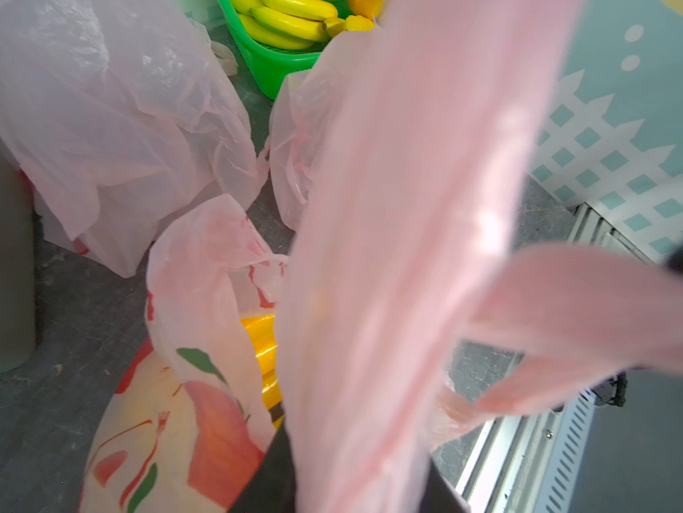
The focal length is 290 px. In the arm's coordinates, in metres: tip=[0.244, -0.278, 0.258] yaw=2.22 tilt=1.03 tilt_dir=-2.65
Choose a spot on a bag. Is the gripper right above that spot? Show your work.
Bag: pixel (107, 97)
Spot straight below the gripper: (290, 425)
Offset right in the picture ≈ -0.160 m
Offset up in the picture ≈ 0.186 m
Picture right, in the arm's axes = (cos(yaw), sin(yaw)) = (cos(2.22), sin(2.22)) = (-0.605, 0.797)
Picture up, in the arm's axes = (-sin(yaw), cos(yaw)) = (-0.797, -0.605)
Move = offset right × picture right + offset up × picture up = -0.160 × (-0.605, 0.797) + 0.186 × (-0.797, -0.605) = (-0.051, -0.240) m
Goal = tip + move = (0.244, -0.278) + (-0.051, -0.240) = (0.193, -0.518) m
Distance to move = √((-0.051)² + (-0.240)²) = 0.245 m
Lined up (within 0.02 m)? 0.245 ≥ 0.02, so no
